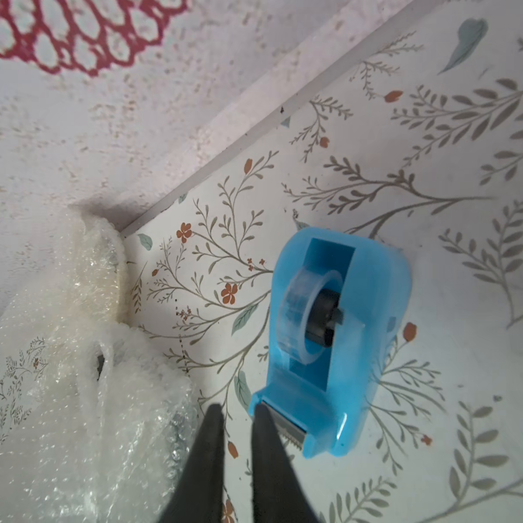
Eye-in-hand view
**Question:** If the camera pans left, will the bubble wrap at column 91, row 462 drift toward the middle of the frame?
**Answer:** yes

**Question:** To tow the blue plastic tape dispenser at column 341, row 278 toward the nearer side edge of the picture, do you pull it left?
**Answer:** no

